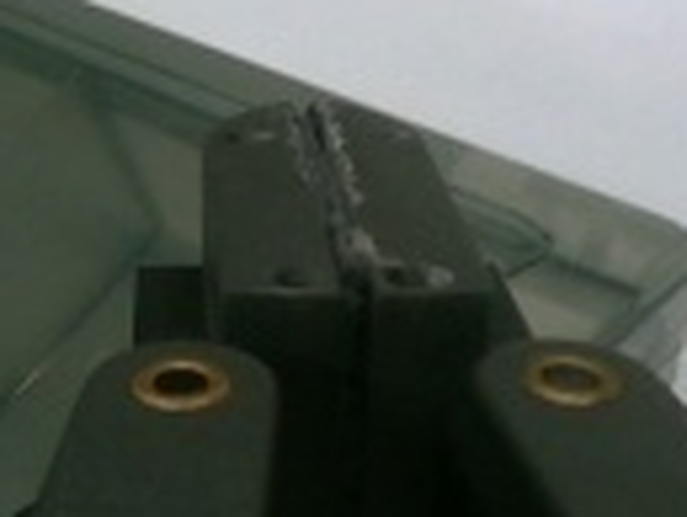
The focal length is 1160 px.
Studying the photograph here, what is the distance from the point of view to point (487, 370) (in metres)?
0.08

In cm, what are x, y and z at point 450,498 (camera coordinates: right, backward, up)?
(0.8, -8.7, -1.8)

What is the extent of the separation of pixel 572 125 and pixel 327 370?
13.8 centimetres

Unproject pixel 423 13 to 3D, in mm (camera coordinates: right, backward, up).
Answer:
(16, -242, 51)

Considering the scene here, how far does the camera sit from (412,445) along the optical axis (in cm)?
9.0

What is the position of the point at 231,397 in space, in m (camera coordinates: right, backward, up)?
(-0.008, -0.078, -0.009)

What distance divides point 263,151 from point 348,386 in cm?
4.1

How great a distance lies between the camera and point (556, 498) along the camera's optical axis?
6.9 cm

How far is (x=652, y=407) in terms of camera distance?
7.9 cm

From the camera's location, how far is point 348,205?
10.6 cm

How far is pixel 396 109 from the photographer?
22.7cm

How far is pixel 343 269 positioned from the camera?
93 mm

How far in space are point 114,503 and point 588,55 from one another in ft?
0.59

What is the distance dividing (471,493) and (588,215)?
0.13m

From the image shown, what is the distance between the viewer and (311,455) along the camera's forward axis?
9.1 cm

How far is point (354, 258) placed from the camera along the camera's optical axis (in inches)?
3.71
